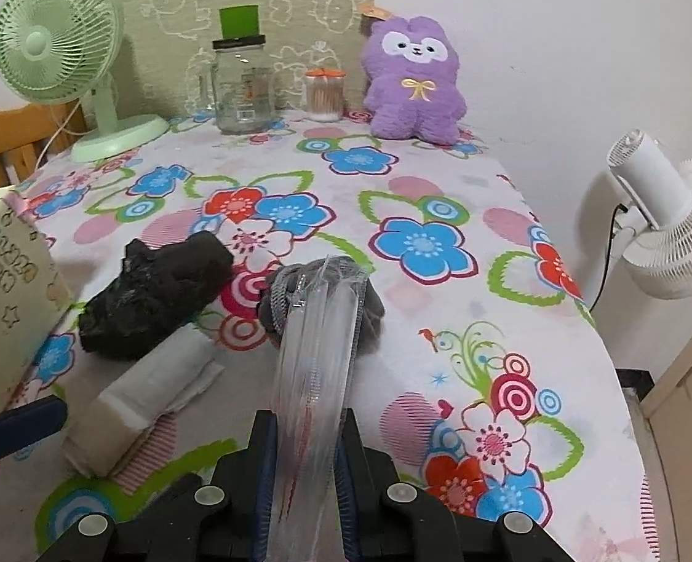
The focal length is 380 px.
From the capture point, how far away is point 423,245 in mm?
281

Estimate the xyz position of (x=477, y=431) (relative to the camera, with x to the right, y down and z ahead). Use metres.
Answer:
(0.065, 0.070, 0.164)

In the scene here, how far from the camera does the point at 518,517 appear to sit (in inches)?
2.59

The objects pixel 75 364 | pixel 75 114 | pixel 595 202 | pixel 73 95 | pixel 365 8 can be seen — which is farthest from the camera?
pixel 595 202

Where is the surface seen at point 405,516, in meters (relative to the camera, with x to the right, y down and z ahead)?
(0.014, 0.049, 0.068)

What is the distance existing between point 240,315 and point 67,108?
67.6 centimetres

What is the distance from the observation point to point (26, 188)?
409mm

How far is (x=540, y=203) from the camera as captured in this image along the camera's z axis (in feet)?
2.210

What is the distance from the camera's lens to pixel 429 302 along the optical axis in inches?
9.15

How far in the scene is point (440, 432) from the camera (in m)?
0.163

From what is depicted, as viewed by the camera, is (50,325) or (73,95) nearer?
(50,325)

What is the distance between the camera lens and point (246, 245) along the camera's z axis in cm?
27.3

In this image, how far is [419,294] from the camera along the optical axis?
0.238m

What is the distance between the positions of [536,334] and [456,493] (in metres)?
0.120

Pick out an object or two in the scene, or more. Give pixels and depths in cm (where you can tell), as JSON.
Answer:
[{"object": "flowered table", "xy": [435, 249], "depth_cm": 27.8}, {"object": "clear plastic packet", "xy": [315, 360]}]

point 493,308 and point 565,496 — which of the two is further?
point 493,308

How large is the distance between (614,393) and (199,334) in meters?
0.244

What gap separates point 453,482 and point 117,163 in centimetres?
52.5
